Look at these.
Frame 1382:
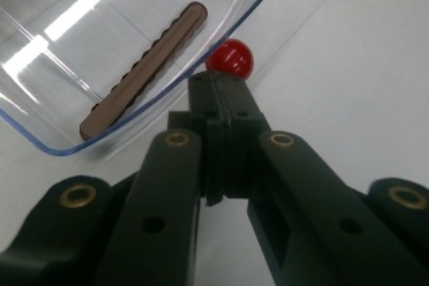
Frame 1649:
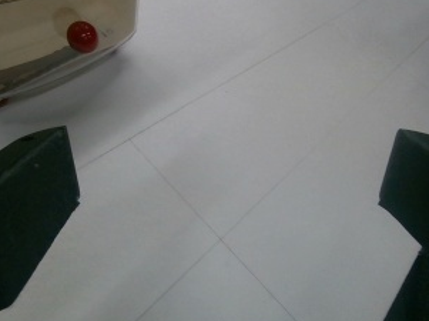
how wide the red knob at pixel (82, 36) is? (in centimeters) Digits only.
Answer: 1.6
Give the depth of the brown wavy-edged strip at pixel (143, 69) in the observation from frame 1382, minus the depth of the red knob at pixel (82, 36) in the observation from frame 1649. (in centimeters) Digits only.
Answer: -4.1
